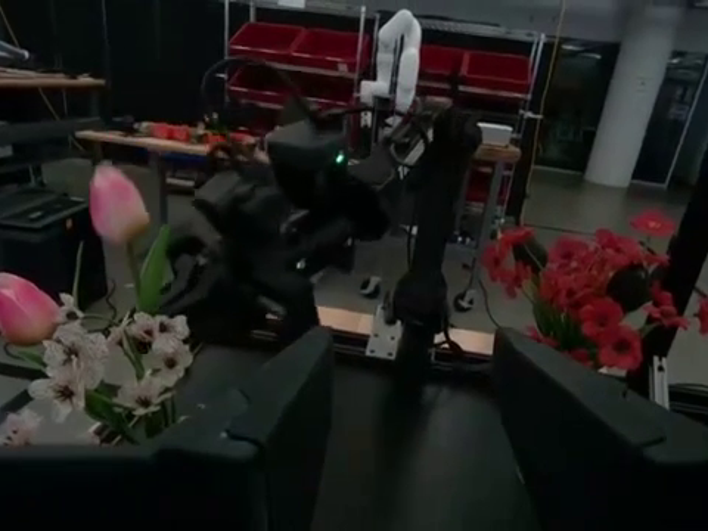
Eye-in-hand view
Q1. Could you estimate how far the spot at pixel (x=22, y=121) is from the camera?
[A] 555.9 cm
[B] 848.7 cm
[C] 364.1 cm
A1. [C]

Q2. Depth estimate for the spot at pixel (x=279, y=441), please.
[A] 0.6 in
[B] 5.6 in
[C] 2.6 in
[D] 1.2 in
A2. [C]

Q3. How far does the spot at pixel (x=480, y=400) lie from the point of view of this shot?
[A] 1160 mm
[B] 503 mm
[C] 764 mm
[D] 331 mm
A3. [C]

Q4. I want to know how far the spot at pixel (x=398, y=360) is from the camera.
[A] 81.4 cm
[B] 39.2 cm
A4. [A]

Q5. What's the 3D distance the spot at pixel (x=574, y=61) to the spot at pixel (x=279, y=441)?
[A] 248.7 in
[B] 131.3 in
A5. [A]

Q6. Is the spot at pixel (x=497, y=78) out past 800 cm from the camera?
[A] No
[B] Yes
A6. [A]

